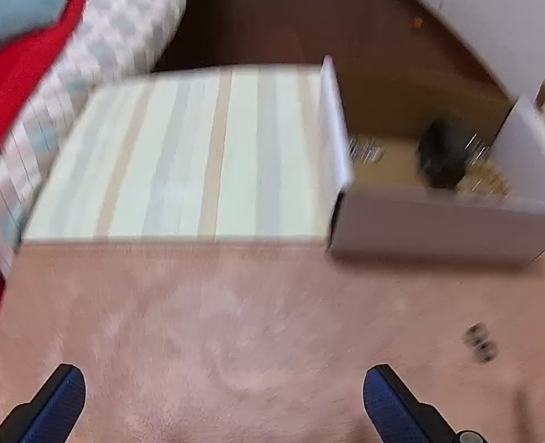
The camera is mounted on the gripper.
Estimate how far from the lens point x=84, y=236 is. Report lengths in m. 0.236 metres
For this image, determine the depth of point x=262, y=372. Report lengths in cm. 18.5 centimetres
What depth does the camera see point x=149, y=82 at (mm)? 345 millimetres
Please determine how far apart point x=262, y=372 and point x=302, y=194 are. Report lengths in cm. 13.0 centimetres
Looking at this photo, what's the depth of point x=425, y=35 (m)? 1.354 metres
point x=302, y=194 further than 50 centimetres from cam nope
